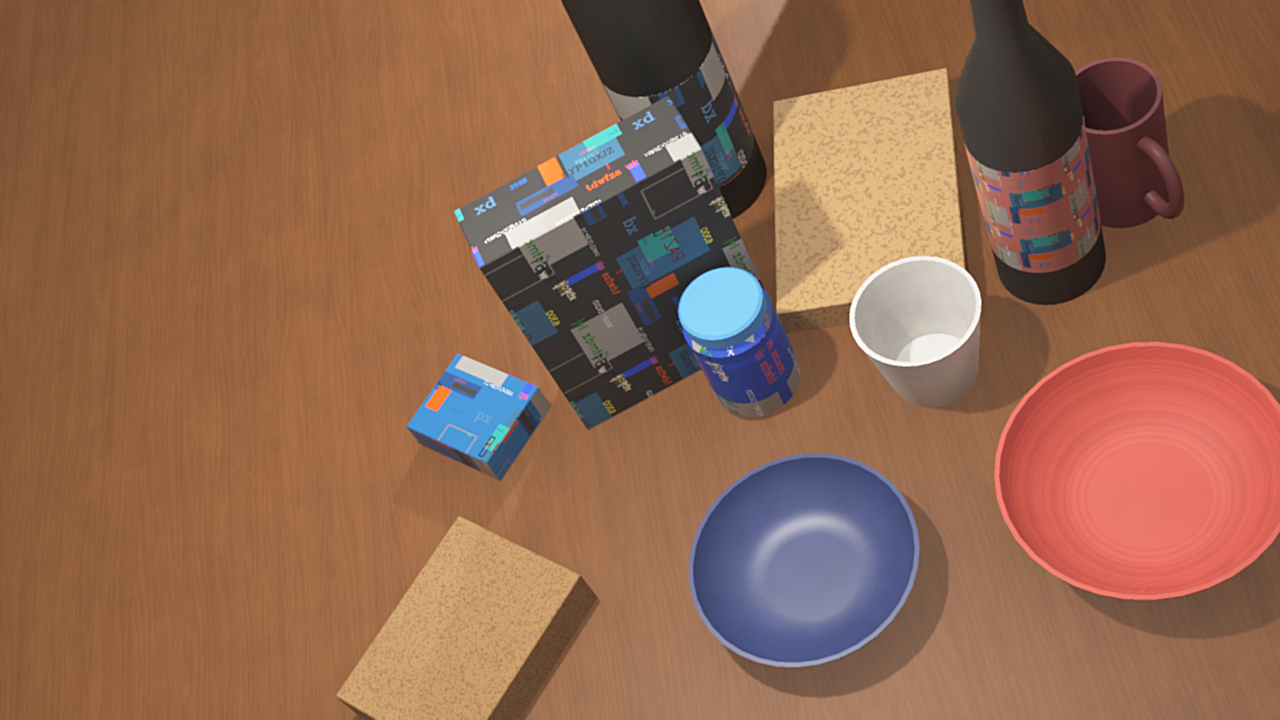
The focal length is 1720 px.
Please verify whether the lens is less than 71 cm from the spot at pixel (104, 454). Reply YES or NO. NO
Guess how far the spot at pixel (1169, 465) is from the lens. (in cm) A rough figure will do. 111 cm
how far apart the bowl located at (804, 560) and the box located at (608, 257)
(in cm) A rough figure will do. 24 cm
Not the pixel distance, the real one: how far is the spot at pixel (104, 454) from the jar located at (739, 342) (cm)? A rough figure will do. 57 cm
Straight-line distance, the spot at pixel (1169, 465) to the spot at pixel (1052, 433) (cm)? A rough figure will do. 8 cm
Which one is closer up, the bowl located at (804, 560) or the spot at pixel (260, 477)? the bowl located at (804, 560)
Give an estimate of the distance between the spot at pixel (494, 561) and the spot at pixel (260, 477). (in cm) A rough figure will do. 26 cm
